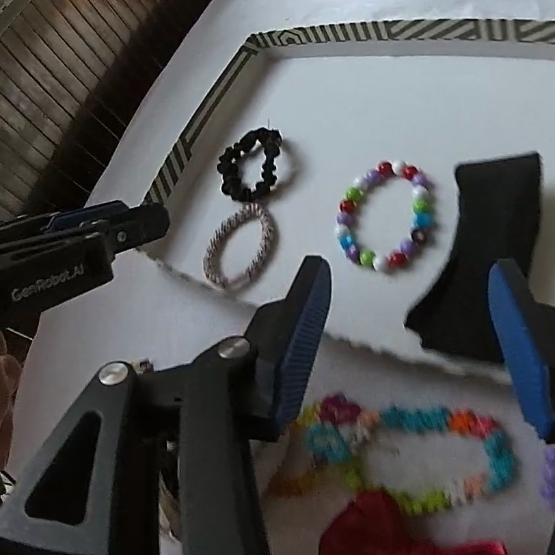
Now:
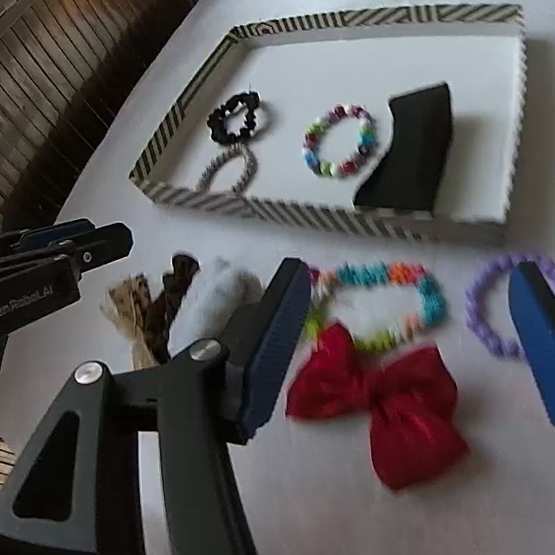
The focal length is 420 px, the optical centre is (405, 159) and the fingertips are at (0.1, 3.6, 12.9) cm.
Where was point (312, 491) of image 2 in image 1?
out of view
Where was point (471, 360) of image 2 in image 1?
[540, 532]
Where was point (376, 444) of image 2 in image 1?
out of view
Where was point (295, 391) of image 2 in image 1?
[327, 543]
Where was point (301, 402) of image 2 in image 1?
out of view
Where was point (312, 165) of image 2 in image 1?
[348, 253]
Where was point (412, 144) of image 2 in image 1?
[490, 246]
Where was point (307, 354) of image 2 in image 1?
[342, 505]
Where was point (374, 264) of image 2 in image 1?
[431, 408]
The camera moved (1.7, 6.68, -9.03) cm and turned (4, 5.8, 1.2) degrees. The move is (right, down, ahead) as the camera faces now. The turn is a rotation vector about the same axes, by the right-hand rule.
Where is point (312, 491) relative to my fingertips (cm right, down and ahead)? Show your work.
In image 1: out of view, so can't triangulate
Depth ~ 17.8 cm
Right of the camera ~ -5.3 cm
Down from the camera ~ 18.8 cm
From the fingertips = (right, down, depth) - fingertips = (-5.3, 18.8, 17.8) - (0.1, 3.6, 12.9) = (-5.4, 15.2, 4.9) cm
Between the fingers? no
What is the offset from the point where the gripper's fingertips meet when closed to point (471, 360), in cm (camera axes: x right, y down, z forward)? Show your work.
In image 1: (540, 532)
Lens distortion: too large to triangulate
Depth ~ 21.5 cm
Right of the camera ~ 3.7 cm
Down from the camera ~ 11.3 cm
From the fingertips = (right, down, depth) - fingertips = (3.7, 11.3, 21.5) - (0.1, 3.6, 12.9) = (3.6, 7.7, 8.6) cm
Between the fingers? no
